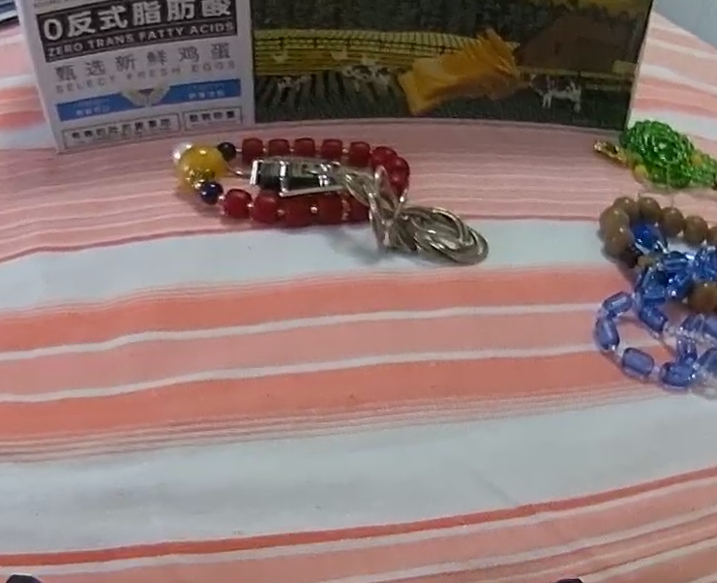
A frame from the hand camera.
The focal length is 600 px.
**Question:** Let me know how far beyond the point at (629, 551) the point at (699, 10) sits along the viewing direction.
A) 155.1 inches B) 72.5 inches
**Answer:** B

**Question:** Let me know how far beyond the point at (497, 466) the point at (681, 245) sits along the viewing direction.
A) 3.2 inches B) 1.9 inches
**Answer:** A

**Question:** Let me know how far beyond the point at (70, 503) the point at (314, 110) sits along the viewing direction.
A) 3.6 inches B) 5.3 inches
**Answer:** B

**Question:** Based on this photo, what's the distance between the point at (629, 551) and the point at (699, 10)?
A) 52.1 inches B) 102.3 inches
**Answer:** B

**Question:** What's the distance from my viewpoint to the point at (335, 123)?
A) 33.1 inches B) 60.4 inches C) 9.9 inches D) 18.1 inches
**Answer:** C

